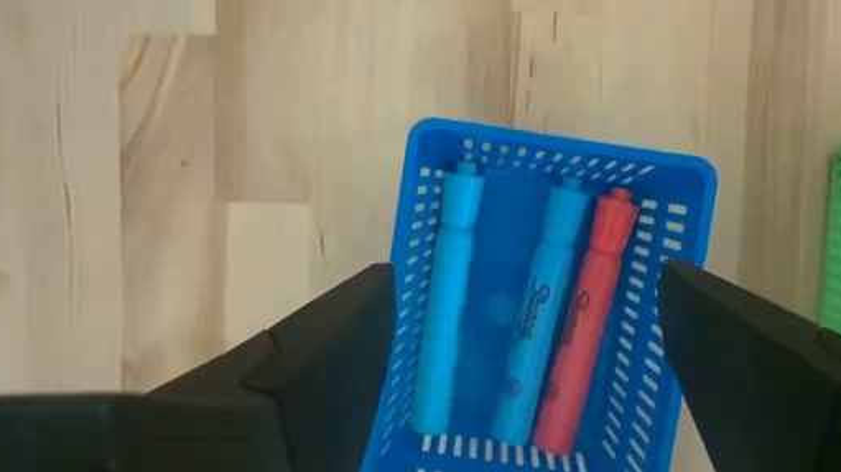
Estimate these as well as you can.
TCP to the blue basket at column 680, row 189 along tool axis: 9.9 centimeters
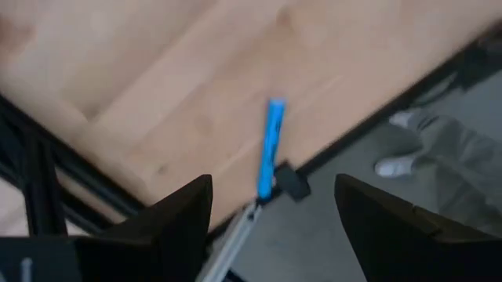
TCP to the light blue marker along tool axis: 17.4 centimeters
